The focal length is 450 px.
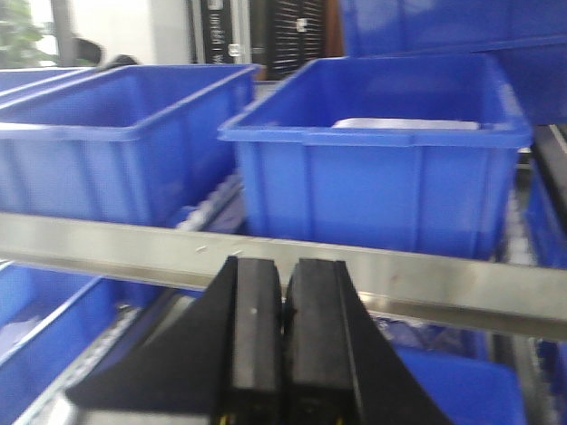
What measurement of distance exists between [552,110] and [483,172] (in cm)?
53.7

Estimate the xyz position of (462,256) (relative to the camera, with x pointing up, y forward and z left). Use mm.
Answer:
(-54, 558, -218)

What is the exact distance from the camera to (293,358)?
8.9cm

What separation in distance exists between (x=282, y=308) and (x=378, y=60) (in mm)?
923

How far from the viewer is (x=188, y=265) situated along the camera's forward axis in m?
0.651

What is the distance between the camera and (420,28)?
90.6 centimetres

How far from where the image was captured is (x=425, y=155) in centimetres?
50.6

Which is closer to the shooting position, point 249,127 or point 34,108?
point 249,127

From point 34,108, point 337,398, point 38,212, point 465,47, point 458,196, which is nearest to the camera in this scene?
point 337,398

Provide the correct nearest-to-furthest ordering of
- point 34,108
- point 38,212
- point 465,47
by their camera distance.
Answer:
1. point 38,212
2. point 34,108
3. point 465,47

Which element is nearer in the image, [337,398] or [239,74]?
[337,398]

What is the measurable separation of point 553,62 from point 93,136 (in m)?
0.837

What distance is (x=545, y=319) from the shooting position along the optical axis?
1.746ft

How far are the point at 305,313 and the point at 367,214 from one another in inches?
18.84

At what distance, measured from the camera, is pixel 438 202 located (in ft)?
1.759

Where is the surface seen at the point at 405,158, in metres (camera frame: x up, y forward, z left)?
(0.062, 0.514, -0.140)

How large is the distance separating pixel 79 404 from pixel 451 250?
557 millimetres

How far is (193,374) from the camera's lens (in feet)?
0.237

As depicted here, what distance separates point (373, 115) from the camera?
101.0 centimetres

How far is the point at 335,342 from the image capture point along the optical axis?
0.091m

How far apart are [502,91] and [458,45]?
1.037 ft

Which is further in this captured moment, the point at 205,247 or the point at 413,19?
the point at 413,19

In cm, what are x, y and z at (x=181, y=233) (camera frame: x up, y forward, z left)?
(-3.0, 63.8, 14.5)
